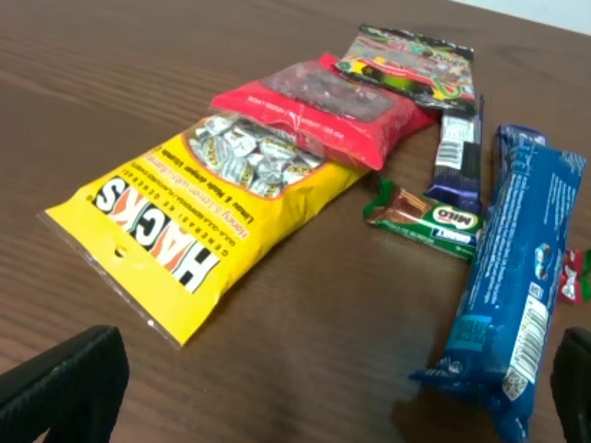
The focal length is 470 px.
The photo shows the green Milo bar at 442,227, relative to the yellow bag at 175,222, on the right.
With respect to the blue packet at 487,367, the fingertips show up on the left side of the frame.
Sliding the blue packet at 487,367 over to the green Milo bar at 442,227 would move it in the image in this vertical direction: up.
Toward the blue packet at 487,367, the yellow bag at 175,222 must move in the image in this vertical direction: down.
